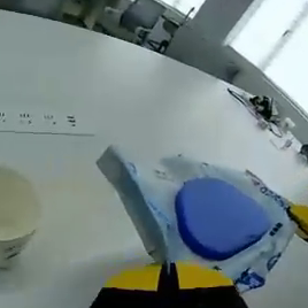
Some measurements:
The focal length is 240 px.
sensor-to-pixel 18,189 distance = 6.9 inches
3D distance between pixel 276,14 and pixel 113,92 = 95.5 inches
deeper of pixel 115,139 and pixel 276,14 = pixel 276,14
